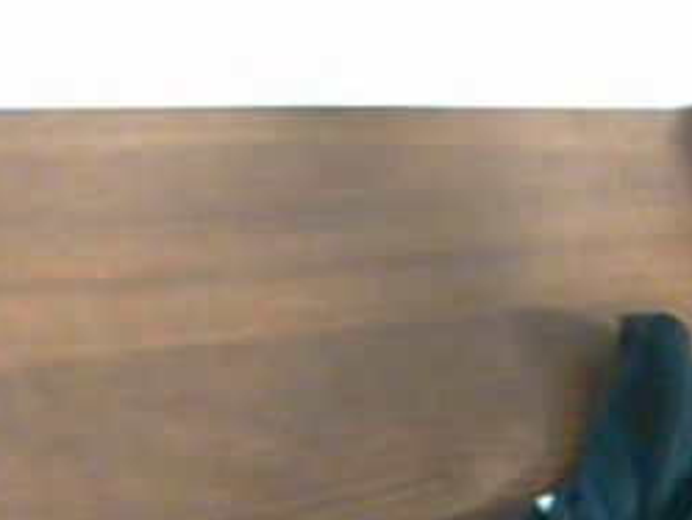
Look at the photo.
pixel (368,179) depth from viewpoint (m) ... 0.537
viewer distance to pixel (629,251) (m) ... 0.577
pixel (45,287) distance from viewpoint (m) ... 0.432
farther from lens, pixel (562,510) or pixel (579,23) ... pixel (579,23)
estimated 3D distance, pixel (368,179) to pixel (629,251) (m) ... 0.177
real distance pixel (579,23) to pixel (562,510) (m) ... 0.294
